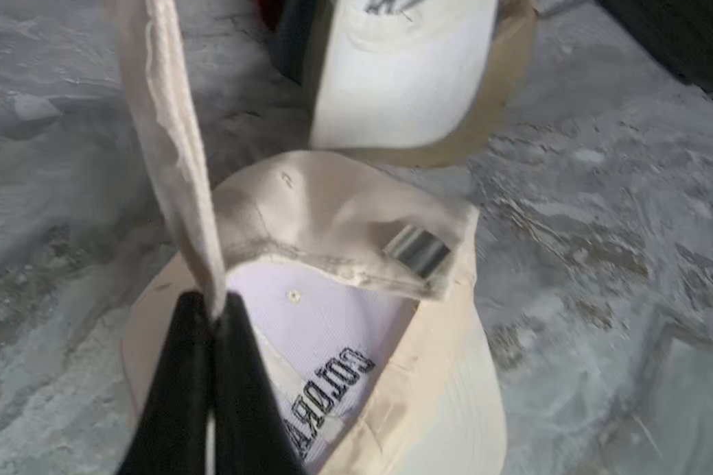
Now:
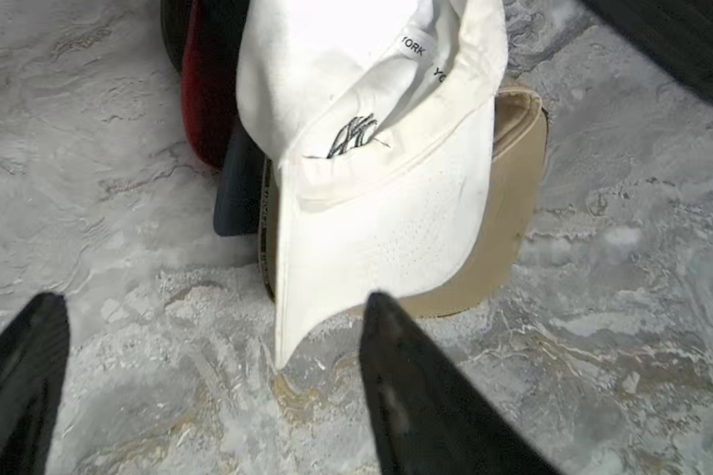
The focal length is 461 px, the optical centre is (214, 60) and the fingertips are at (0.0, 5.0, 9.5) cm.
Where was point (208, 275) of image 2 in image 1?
[252, 108]
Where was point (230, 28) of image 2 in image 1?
out of view
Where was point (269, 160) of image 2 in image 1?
out of view
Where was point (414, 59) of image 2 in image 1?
out of view
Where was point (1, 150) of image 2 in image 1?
out of view
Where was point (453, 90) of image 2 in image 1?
out of view
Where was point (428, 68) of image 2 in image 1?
out of view
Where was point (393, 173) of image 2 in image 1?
[412, 41]
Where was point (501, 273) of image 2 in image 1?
[481, 138]
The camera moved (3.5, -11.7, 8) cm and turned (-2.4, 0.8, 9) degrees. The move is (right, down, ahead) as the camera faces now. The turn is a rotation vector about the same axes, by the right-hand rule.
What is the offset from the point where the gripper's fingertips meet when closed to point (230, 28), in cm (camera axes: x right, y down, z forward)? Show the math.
Match in image 1: out of view, so can't triangulate
Depth by eye ≈ 24.5 cm
Right of the camera = (x - centre x) · depth / focal length = (230 - 214) · 24.5 / 461 = 0.9 cm
Down from the camera = (y - centre y) · depth / focal length = (28 - 60) · 24.5 / 461 = -1.7 cm
Offset = (right, down, depth) - fingertips = (0.9, -1.7, 24.5) - (0.0, 5.0, 9.5) = (0.9, -6.7, 15.0) cm
Would closing now pinch that exact spot? no
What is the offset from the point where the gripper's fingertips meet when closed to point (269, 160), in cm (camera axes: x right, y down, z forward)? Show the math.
Match in image 1: out of view, so can't triangulate
Depth by eye ≈ 23.7 cm
Right of the camera ≈ 2.8 cm
Down from the camera ≈ 4.8 cm
Offset = (right, down, depth) - fingertips = (2.8, 4.8, 23.7) - (0.0, 5.0, 9.5) = (2.8, -0.2, 14.2) cm
Would closing now pinch that exact spot? no
